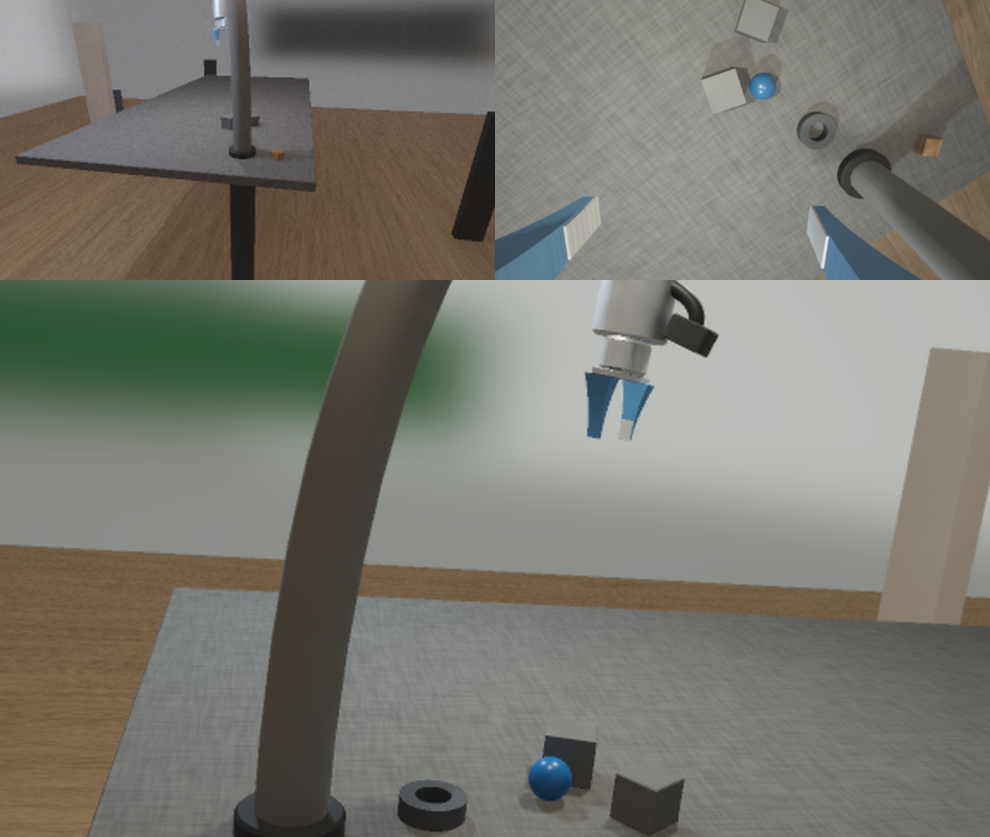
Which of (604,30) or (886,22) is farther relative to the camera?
(886,22)

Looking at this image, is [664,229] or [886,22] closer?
[886,22]

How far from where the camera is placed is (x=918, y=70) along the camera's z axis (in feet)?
1.411

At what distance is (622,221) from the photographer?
465mm

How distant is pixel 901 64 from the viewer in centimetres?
42.4

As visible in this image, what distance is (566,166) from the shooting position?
42.5cm

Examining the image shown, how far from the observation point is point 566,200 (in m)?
0.443

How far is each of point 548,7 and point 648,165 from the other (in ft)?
0.837

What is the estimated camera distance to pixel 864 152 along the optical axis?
1.480ft

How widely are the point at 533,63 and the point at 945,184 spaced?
0.715 meters

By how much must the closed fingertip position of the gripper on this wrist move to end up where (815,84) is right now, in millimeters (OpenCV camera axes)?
(129, -114, 322)

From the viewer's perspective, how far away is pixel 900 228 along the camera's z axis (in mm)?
326

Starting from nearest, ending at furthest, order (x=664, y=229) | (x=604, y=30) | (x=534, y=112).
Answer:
1. (x=604, y=30)
2. (x=534, y=112)
3. (x=664, y=229)

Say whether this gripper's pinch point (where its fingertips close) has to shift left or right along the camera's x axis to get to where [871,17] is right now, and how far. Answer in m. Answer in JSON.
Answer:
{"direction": "right", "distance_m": 0.206}

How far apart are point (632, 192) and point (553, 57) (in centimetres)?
23.0

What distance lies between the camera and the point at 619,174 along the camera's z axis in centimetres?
43.8

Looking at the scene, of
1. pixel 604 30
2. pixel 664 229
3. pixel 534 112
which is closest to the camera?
pixel 604 30

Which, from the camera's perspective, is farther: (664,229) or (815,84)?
(664,229)

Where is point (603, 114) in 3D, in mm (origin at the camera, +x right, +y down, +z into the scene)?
(-210, -38, 405)

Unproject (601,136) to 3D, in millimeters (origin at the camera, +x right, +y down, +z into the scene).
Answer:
(-219, -6, 415)

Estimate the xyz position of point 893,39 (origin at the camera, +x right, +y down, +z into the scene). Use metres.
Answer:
(0.232, -0.155, 0.410)

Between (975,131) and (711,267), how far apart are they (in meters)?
0.541

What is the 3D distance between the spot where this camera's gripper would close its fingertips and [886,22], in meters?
0.431

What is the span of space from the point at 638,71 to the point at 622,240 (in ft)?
0.987

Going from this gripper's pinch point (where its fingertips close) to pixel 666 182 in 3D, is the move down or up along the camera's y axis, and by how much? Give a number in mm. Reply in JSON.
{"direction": "down", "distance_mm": 44}

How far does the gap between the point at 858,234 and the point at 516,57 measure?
0.635 meters

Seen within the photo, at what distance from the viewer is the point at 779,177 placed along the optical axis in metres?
0.466
